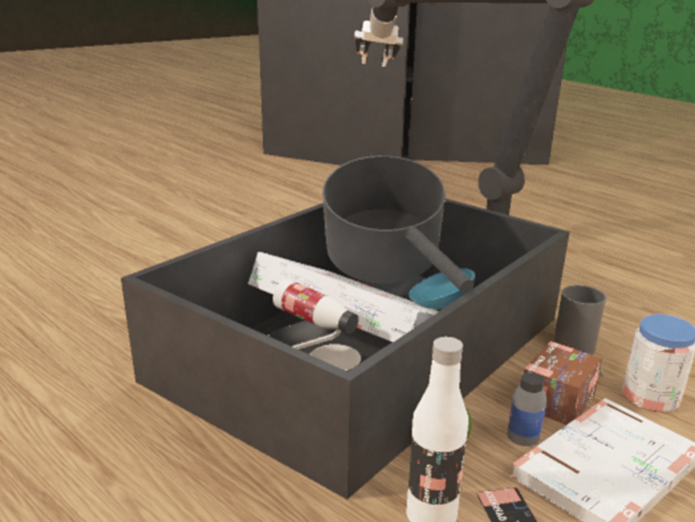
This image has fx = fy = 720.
Say the depth of the bottle at x=315, y=307.
0.989 m.
I wonder if point x=265, y=498 is further away from the camera than the pot at x=386, y=206.
No.
Can you tell how far the box at x=567, y=380 is from the camera?
0.970 m.
Answer this for the image: point x=183, y=365 closer to the camera than the card at x=509, y=516?
No.
